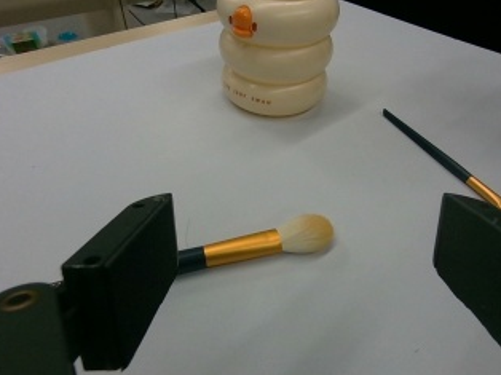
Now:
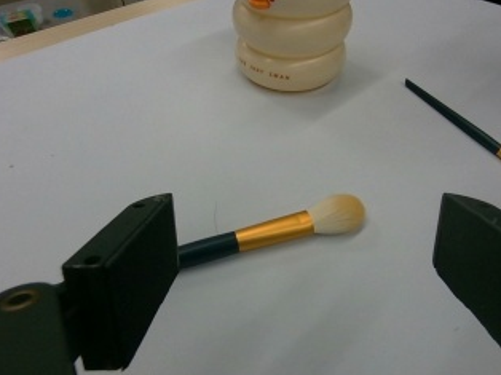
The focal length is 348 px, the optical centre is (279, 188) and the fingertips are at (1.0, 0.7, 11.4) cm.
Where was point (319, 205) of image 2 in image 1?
[289, 223]
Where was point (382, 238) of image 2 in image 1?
[351, 258]
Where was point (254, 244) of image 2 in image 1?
[222, 260]
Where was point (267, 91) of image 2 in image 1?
[250, 115]
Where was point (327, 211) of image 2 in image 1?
[296, 230]
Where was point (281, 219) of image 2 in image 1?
[250, 236]
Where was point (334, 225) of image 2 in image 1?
[302, 244]
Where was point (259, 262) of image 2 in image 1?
[227, 278]
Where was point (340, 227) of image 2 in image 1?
[308, 246]
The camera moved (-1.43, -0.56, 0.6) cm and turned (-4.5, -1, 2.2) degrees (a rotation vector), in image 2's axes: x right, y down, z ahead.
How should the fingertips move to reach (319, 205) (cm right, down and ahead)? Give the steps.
Same point in image 1: (289, 223)
Lens distortion: small
With the camera's turn undone = (289, 223) rotated by (4.5, 1, -2.2) degrees = (296, 195)
Parallax in x = 296 - 319 = -23 px
Pixels from centre = 296 - 279 = 17 px
Depth = (focal length × move right - pixels from centre × move ahead) / parallax = (348 × (-1.43) - 17 × 0.6) / (-23) = (-497.64 - 10.2) / (-23) = -507.84 / (-23) = 22.1 cm
Right of the camera = (x - centre x) × depth / focal length = (319 - 279) × 22.1 / 348 = 2.5 cm
Down from the camera = (y - centre y) × depth / focal length = (205 - 188) × 22.1 / 348 = 1.1 cm
From the fingertips = (right, down, depth) - fingertips = (2.5, 1.1, 22.1) - (1.0, 0.7, 11.4) = (1.5, 0.4, 10.7) cm
Would the fingertips close on that exact spot? no
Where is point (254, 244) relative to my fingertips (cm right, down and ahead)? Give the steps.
Same point in image 1: (222, 260)
Lens distortion: small
With the camera's turn undone = (222, 260) rotated by (4.5, 1, -2.2) degrees = (231, 234)
Parallax in x = 231 - 254 = -23 px
Pixels from centre = 231 - 279 = -48 px
Depth = (focal length × move right - pixels from centre × move ahead) / parallax = (348 × (-1.43) - (-48) × 0.6) / (-23) = (-497.64 - (-28.8)) / (-23) = -468.84 / (-23) = 20.4 cm
Right of the camera = (x - centre x) × depth / focal length = (254 - 279) × 20.4 / 348 = -1.5 cm
Down from the camera = (y - centre y) × depth / focal length = (244 - 188) × 20.4 / 348 = 3.3 cm
From the fingertips = (right, down, depth) - fingertips = (-1.5, 3.3, 20.4) - (1.0, 0.7, 11.4) = (-2.5, 2.6, 9.0) cm
Would the fingertips close on that exact spot? no
